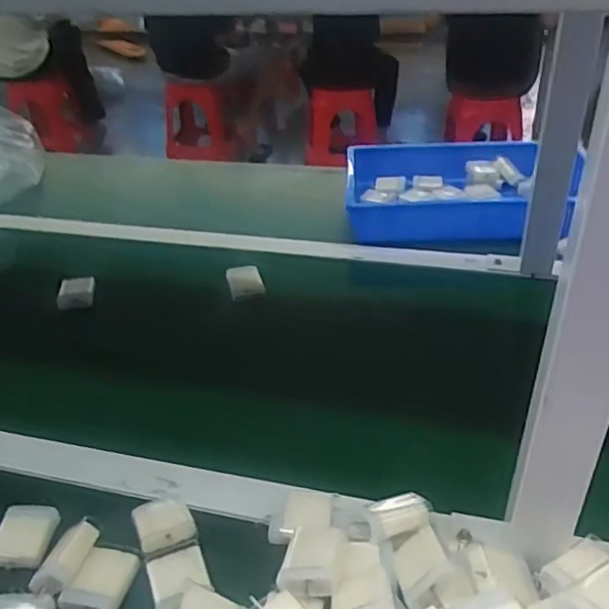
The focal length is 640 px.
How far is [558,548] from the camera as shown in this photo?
1.446ft

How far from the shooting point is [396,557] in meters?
0.46

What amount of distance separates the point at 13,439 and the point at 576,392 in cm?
67.4

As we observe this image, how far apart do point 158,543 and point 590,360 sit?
0.33m

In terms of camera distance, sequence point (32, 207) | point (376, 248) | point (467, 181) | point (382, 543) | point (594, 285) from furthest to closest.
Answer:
point (32, 207) → point (467, 181) → point (376, 248) → point (382, 543) → point (594, 285)

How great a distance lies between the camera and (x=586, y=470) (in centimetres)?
39.6

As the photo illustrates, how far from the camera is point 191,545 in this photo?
1.568 feet

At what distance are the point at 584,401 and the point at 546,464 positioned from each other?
0.06m

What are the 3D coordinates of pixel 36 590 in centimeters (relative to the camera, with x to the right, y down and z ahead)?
(-19.5, 20.8, 45.5)

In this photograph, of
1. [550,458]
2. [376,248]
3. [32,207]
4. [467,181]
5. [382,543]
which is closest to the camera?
[550,458]

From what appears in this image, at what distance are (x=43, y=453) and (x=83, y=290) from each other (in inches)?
8.48

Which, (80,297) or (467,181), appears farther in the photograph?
(467,181)

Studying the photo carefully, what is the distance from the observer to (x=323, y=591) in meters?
0.42

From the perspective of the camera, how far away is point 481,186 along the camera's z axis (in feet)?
3.28

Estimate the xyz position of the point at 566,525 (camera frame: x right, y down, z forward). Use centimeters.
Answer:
(17.7, 15.0, 42.7)

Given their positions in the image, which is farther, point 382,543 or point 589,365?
point 382,543

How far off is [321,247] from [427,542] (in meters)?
0.54

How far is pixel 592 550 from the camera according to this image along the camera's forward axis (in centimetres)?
43.2

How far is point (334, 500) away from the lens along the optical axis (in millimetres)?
503

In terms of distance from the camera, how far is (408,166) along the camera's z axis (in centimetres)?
104.0

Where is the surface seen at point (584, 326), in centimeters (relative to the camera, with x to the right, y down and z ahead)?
(15.0, 1.2, 34.2)

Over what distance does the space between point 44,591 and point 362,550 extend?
0.23 m

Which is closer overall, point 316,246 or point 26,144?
point 316,246
